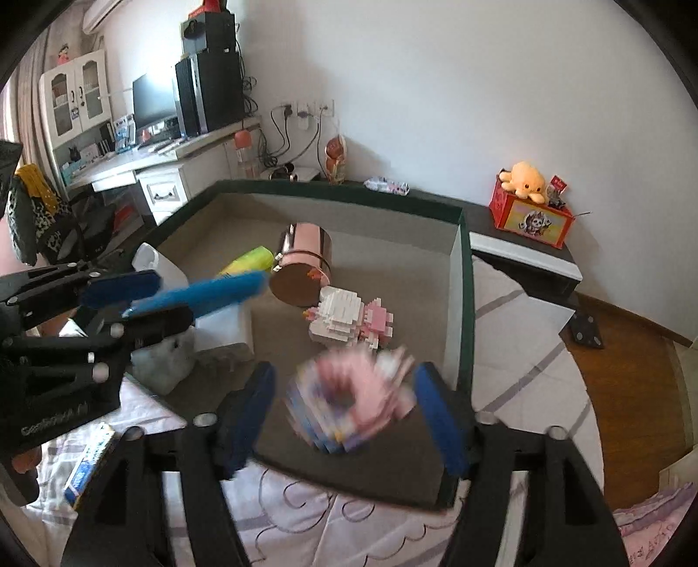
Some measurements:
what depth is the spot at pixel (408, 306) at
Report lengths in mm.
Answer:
roughly 209 mm
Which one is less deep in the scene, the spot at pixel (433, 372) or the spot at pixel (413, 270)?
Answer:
the spot at pixel (433, 372)
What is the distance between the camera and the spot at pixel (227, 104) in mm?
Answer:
roughly 835 mm
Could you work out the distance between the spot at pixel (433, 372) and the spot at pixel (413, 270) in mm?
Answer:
roughly 149 mm
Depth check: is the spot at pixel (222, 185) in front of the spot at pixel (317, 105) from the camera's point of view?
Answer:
yes
